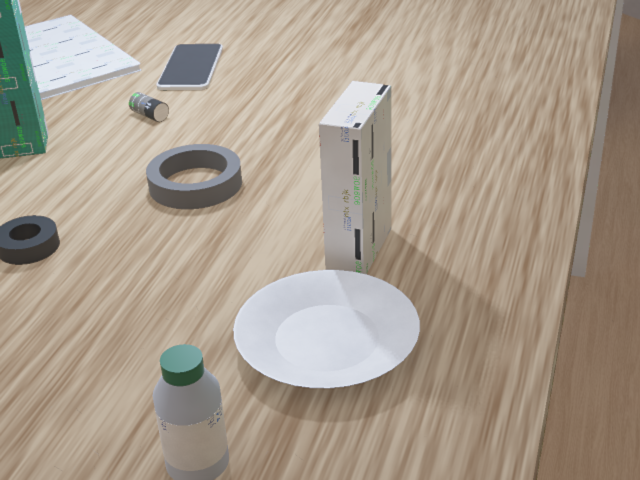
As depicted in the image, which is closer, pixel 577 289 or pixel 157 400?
pixel 157 400

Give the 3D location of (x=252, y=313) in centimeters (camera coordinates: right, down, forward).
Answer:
(-6.0, 6.6, 85.0)

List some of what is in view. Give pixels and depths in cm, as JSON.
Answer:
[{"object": "bottle", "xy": [190, 416], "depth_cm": 66.8}, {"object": "plate", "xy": [326, 328], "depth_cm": 84.5}]

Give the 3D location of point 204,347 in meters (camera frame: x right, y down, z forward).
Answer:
(-0.101, 0.094, 0.837)

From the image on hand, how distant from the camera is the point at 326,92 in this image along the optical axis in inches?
49.63

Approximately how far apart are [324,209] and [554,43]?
0.639 metres

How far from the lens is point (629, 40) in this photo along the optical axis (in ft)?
10.609

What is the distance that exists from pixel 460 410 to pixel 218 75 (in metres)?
0.715

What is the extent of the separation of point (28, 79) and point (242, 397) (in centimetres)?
52.0

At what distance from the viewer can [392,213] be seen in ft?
3.301

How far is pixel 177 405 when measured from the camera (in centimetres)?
66.6

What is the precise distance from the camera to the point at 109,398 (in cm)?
78.7

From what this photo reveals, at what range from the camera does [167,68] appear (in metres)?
1.327

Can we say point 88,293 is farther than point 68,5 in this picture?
No

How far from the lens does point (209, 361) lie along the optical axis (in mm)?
821

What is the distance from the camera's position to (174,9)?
60.85 inches

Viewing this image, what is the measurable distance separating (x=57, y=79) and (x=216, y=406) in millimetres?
765

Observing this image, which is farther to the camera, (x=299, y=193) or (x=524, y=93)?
(x=524, y=93)
